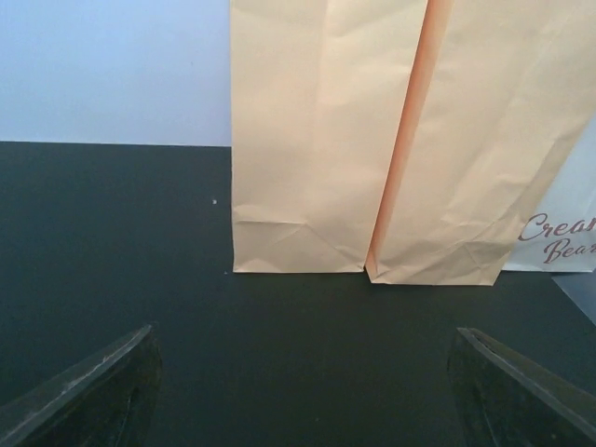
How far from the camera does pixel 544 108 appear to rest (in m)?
0.222

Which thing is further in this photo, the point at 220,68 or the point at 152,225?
the point at 220,68

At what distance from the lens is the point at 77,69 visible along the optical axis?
17.01 inches

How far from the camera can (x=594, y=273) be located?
1.119 ft

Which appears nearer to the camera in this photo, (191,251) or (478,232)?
(478,232)

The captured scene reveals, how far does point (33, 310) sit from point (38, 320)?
0.040 feet

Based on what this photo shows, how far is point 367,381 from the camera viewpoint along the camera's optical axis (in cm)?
23.2

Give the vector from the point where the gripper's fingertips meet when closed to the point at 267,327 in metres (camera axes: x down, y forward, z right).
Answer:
(0.040, 0.166, -0.022)

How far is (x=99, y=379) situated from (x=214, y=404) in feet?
0.533

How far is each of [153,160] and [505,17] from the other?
396mm

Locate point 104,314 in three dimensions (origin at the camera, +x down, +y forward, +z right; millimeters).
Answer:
(65, 261, -137)

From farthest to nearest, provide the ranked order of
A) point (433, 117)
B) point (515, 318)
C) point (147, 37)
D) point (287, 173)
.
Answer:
point (147, 37), point (515, 318), point (287, 173), point (433, 117)

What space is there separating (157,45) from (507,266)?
0.441 metres

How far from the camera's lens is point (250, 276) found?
0.994 feet

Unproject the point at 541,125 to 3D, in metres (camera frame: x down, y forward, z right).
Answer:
(-0.063, 0.228, 0.157)

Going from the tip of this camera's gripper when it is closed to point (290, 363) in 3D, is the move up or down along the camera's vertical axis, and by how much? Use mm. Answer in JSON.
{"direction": "down", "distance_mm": 58}

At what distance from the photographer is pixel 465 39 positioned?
19.7 cm

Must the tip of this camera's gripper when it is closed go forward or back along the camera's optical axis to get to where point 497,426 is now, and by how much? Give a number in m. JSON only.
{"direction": "back", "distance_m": 0.018}

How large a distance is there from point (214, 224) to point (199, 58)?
0.217 meters

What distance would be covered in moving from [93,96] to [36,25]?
0.285 ft

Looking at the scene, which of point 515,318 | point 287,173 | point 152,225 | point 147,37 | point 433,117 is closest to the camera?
point 433,117

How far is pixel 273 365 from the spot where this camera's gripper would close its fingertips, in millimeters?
154

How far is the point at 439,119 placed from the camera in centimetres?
22.3

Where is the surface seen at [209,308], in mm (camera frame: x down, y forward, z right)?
(63, 272, -64)

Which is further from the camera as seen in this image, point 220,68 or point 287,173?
point 220,68

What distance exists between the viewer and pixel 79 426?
6.4 cm

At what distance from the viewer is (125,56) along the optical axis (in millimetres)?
427
